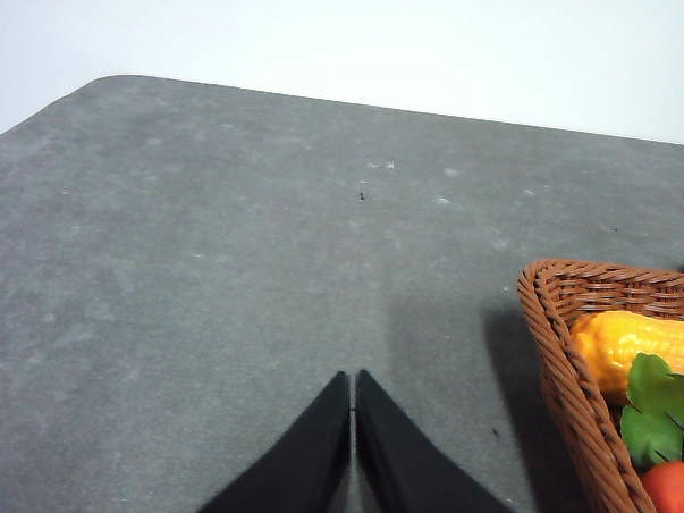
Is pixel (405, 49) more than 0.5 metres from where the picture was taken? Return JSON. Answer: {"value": true}
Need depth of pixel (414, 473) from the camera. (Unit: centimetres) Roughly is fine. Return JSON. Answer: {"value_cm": 8}
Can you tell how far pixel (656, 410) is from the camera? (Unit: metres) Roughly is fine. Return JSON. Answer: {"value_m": 0.22}
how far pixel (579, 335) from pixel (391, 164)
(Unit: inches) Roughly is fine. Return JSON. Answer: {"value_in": 13}
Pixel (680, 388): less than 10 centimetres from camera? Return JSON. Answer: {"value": false}
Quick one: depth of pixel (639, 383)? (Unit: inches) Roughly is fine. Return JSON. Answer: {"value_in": 9}
